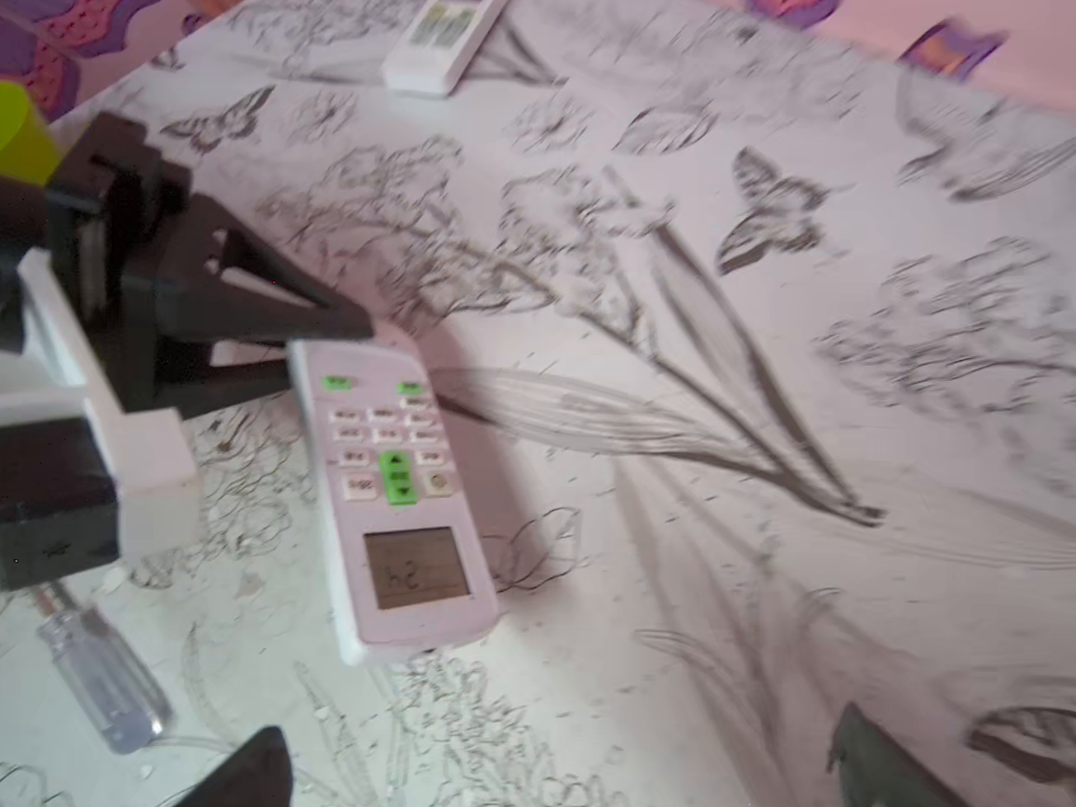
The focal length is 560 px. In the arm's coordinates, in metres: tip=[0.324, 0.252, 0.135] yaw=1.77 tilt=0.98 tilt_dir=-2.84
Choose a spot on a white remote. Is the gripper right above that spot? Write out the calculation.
White remote: pixel (413, 599)
Going straight down, the gripper lands at: (607, 762)
Error right in the picture ≈ -0.059 m
Error up in the picture ≈ 0.046 m
Picture right, in the arm's axes = (cos(yaw), sin(yaw)) = (cos(1.77), sin(1.77)) = (-0.198, 0.980)
Picture up, in the arm's axes = (-sin(yaw), cos(yaw)) = (-0.980, -0.198)
Move = error right × picture right + error up × picture up = -0.059 × (-0.198, 0.980) + 0.046 × (-0.980, -0.198) = (-0.033, -0.067) m
New position = tip + move = (0.324, 0.252) + (-0.033, -0.067) = (0.291, 0.185) m
Length of the move = √((-0.033)² + (-0.067)²) = 0.075 m
Lined up (within 0.02 m)? 0.075 ≥ 0.02, so no
